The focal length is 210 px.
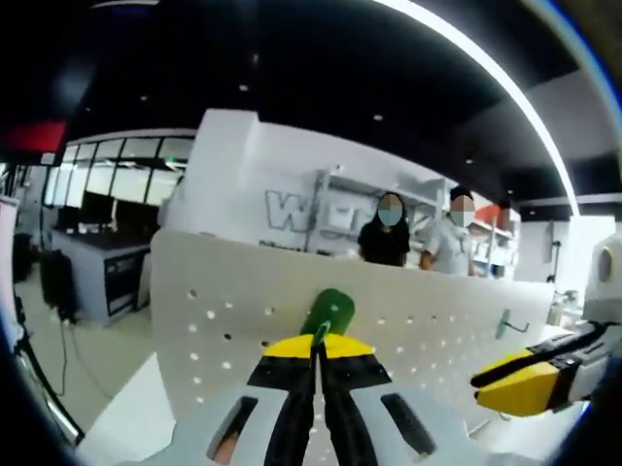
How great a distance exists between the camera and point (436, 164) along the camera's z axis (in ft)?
8.707

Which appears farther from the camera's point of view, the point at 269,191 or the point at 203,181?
the point at 269,191

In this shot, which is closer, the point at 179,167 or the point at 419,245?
the point at 419,245

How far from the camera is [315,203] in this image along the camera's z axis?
2596 mm

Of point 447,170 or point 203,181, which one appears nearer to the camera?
point 203,181

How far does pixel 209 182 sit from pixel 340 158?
1.714 metres

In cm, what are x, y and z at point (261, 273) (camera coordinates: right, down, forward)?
(-3.1, 2.2, 12.1)

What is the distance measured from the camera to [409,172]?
9.244 ft

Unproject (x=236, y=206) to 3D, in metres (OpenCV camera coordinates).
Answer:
(-0.938, -0.380, 2.390)

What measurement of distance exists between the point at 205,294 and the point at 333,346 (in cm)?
8.5

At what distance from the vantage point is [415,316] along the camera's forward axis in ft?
0.453

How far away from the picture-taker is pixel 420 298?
138mm

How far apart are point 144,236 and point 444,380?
2674 millimetres

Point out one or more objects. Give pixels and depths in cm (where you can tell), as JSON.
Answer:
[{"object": "white pegboard", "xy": [224, 311], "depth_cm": 11.8}, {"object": "pegboard stand people", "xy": [386, 233]}, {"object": "green hook", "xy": [328, 313], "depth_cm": 11.3}]

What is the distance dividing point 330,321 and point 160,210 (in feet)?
8.474

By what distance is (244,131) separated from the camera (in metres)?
2.200

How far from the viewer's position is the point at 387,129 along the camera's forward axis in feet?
7.321

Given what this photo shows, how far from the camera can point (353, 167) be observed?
8.787 feet
